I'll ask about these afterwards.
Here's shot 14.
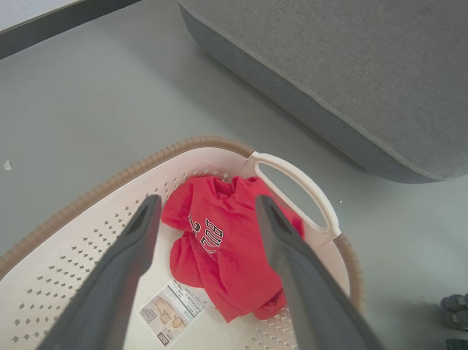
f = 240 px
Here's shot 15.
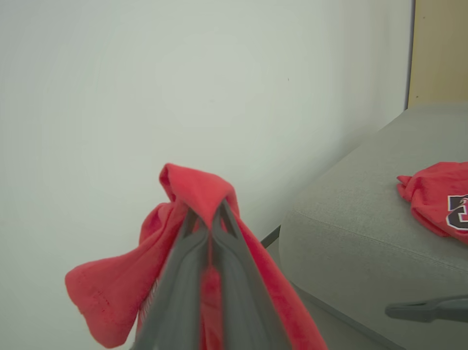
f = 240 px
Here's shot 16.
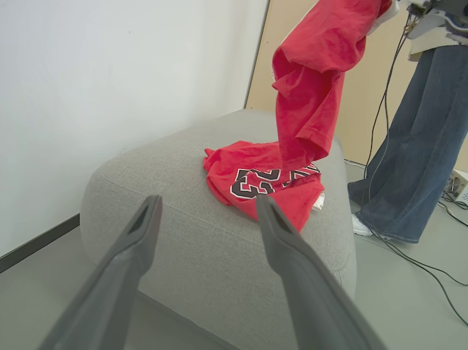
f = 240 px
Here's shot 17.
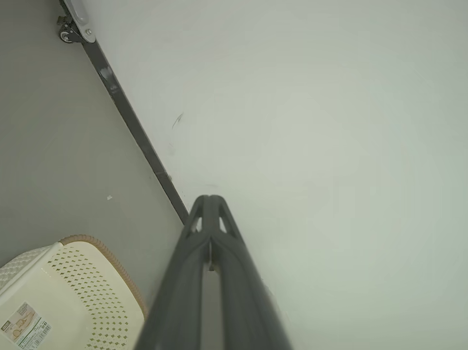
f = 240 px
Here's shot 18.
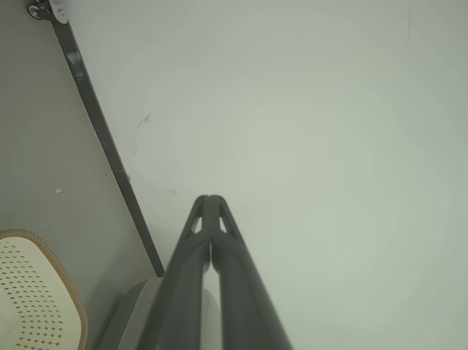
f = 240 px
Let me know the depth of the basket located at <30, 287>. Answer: Looks like 376 mm.
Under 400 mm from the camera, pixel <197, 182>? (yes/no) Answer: No.
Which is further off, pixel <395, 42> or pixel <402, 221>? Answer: pixel <402, 221>
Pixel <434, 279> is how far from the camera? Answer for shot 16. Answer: Around 910 mm.
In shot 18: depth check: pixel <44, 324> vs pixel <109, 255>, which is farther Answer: Farther: pixel <109, 255>
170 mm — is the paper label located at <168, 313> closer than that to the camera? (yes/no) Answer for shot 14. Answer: No.
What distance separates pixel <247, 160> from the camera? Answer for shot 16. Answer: It's about 454 mm away.
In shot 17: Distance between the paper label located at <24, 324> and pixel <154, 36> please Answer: I get 680 mm.
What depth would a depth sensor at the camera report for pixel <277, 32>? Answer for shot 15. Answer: Somewhere near 751 mm.
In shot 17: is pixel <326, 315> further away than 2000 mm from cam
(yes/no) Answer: No.
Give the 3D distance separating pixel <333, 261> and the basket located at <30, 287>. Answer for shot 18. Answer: Straight line: 929 mm.
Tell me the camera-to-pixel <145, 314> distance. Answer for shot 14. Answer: I'd say 299 mm.
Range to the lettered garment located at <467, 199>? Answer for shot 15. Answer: 404 mm from the camera.
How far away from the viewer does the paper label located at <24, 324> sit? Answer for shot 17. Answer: The paper label located at <24, 324> sits about 364 mm away.
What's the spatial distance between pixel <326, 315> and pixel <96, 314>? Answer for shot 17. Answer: roughly 1082 mm
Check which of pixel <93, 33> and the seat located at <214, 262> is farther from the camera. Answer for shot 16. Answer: I'd go with pixel <93, 33>.
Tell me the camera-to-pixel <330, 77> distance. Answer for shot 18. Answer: Looks like 613 mm.
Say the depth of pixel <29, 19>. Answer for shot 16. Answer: Its depth is about 424 mm.
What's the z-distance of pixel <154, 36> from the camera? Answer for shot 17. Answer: 593 mm, roughly.
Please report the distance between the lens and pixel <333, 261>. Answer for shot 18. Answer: Approximately 939 mm.
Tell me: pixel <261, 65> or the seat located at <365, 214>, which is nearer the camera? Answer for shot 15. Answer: Looks like the seat located at <365, 214>.
